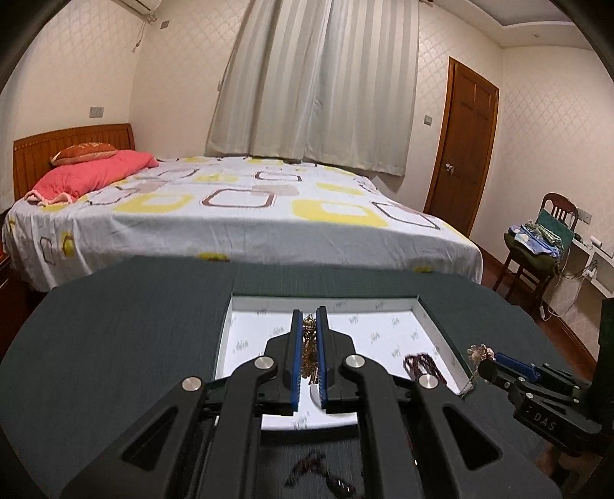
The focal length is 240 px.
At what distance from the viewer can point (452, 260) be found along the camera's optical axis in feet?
2.07

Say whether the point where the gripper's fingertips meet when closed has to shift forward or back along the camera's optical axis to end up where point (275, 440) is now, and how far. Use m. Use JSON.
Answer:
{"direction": "forward", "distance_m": 0.056}

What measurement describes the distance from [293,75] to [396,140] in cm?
100.1

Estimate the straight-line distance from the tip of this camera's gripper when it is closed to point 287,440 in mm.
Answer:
166

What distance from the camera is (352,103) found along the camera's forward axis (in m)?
1.53

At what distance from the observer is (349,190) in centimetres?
100.1

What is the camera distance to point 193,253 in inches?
20.55

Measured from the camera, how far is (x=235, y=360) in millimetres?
271

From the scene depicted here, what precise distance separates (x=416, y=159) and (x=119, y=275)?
2.24m

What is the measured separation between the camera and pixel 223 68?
52.98 inches

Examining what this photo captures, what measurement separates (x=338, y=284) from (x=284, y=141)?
1.52 metres

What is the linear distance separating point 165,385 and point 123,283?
277mm

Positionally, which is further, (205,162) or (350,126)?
(350,126)

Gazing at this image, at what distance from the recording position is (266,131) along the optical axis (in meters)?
1.58

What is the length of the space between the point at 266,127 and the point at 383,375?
185.0 centimetres

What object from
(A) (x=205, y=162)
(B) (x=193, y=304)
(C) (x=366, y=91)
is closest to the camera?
(B) (x=193, y=304)

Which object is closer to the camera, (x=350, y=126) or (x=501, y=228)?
(x=350, y=126)

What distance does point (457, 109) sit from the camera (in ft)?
5.27

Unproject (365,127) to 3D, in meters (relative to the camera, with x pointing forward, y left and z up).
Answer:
(1.643, -0.446, 1.047)

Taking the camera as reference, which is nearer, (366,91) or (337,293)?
(337,293)

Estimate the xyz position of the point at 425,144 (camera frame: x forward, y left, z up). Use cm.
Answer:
(180.1, -106.7, 105.4)

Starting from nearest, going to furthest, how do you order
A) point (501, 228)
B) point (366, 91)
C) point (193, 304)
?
point (193, 304), point (366, 91), point (501, 228)

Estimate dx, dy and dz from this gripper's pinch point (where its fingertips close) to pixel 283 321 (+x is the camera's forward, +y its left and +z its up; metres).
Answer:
(0.218, 0.040, -0.062)

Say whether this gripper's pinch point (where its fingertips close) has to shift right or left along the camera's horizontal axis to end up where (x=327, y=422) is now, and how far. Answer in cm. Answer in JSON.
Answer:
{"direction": "right", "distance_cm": 2.0}

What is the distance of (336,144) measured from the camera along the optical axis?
5.560ft

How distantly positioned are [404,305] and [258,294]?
25.6 cm

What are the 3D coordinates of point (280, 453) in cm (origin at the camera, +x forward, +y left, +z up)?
(17.4, 2.9, -19.6)
